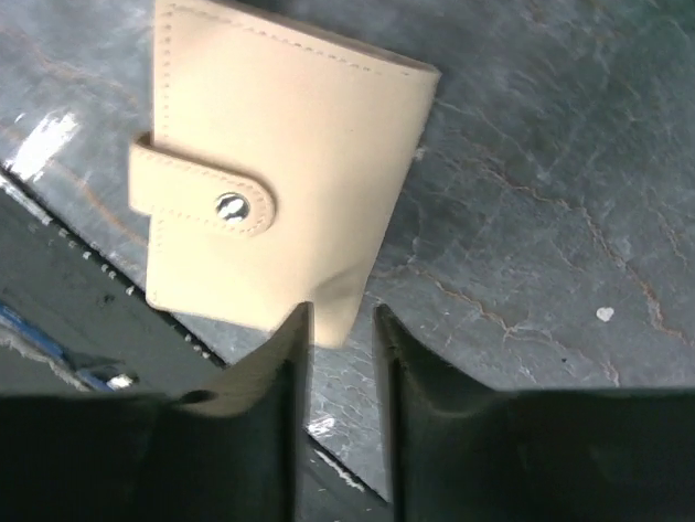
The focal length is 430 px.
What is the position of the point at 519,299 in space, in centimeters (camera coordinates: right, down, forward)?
(6.6, 1.5, 16.5)

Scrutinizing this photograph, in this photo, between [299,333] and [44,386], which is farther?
[44,386]

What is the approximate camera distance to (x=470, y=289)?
16.5 cm

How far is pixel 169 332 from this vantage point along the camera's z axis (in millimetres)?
192

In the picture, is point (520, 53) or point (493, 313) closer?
point (520, 53)

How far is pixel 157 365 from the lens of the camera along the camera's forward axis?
20.4 centimetres

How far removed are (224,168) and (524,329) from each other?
129 millimetres

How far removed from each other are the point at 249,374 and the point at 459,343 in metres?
0.115

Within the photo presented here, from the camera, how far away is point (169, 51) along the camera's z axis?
4.39 inches

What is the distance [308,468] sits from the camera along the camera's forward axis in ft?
0.784

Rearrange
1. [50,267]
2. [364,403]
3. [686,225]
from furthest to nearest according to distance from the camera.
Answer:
[364,403]
[50,267]
[686,225]

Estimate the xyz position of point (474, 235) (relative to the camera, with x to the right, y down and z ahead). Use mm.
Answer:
(45, -9, 152)

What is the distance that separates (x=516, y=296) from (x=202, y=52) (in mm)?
134

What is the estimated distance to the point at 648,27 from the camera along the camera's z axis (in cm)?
11.4

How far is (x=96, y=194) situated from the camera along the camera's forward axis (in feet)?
0.517

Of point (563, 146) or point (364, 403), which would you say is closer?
point (563, 146)

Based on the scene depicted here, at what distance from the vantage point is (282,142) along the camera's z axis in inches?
4.79

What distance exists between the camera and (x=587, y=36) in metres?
0.116

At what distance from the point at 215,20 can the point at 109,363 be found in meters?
0.167

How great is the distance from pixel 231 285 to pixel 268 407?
0.080 meters

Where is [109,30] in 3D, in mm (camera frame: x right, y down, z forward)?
(-70, -68, 127)

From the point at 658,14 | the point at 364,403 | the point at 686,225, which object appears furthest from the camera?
the point at 364,403

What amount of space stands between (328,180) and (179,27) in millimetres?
54
